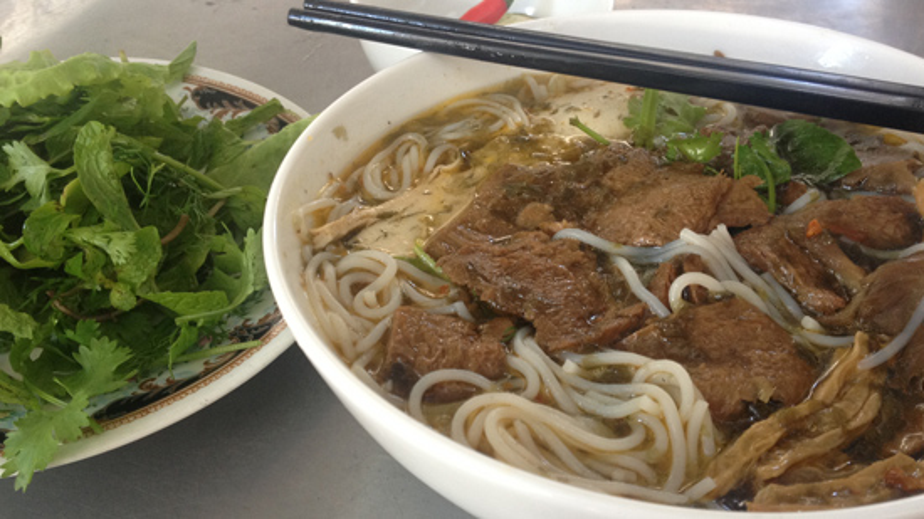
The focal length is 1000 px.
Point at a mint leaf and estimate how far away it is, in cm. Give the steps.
Pixel: (813, 152)
Edge pixels: (773, 130), (854, 170)
Size in pixels = √((854 - 773)² + (170 - 130)²) = 90 px
Actual size ≈ 2.3 cm
Depth = focal length · actual size / size in pixels = 1000 · 2.3 / 90 = 25.6 cm
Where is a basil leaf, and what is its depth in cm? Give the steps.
Pixel: (101, 175)
Edge pixels: (84, 125), (123, 229)
Size in pixels = √((123 - 84)² + (229 - 125)²) = 111 px
Actual size ≈ 3.2 cm
Depth = focal length · actual size / size in pixels = 1000 · 3.2 / 111 = 28.8 cm
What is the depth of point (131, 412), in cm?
25.6
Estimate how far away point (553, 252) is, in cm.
23.9
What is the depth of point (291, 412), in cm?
27.1
